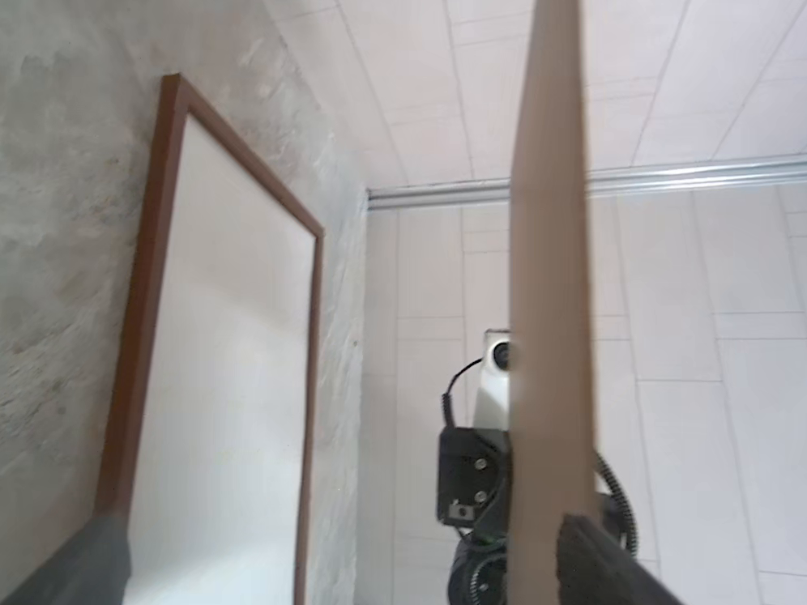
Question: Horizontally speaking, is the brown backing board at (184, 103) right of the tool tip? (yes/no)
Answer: no

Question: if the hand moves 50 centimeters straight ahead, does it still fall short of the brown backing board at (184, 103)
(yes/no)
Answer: no

